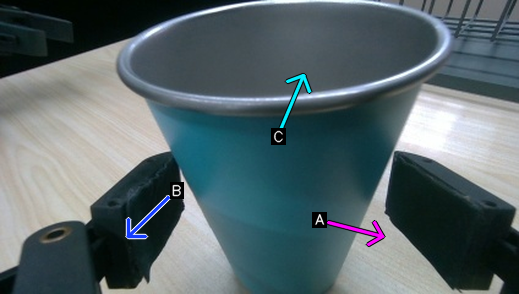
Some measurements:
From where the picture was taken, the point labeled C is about 115 mm away.
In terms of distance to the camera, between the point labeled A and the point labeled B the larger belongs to the point labeled A.
